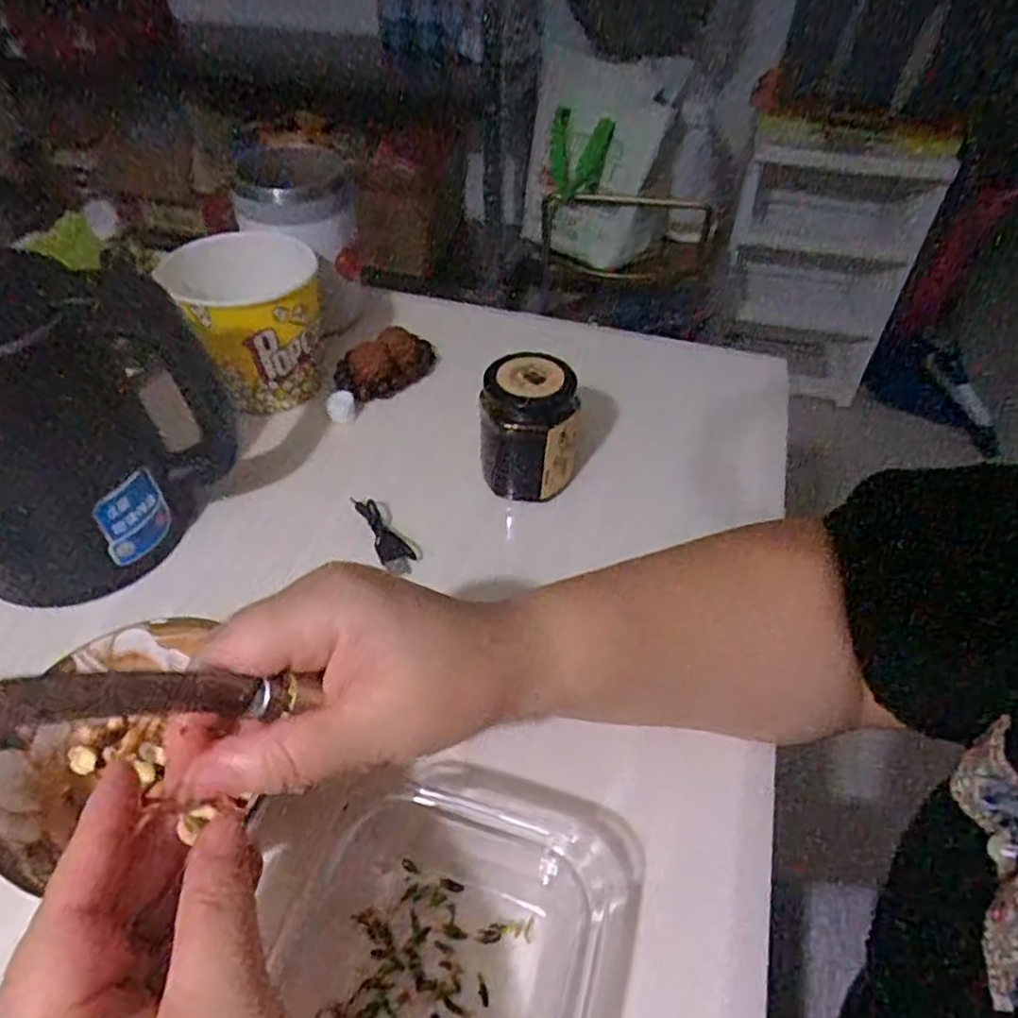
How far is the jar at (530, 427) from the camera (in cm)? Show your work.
Edge pixels: (530, 352), (530, 502)
Real size ≈ 10.1 cm
Apparent size = 502 − 352 = 150 px
Focal length ≈ 710 px
Depth = focal length × real size / apparent size = 710 × 10.1 / 150 = 47.8 cm
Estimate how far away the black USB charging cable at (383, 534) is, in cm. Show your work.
Edge pixels: (351, 498), (409, 567)
Real size ≈ 5.8 cm
Apparent size = √((409 − 351)² + (567 − 498)²) = 90 px
Depth = focal length × real size / apparent size = 710 × 5.8 / 90 = 45.8 cm
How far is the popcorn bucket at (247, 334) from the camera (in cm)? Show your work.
Edge pixels: (252, 231), (252, 415)
Real size ≈ 13.8 cm
Apparent size = 415 − 231 = 184 px
Depth = focal length × real size / apparent size = 710 × 13.8 / 184 = 53.2 cm
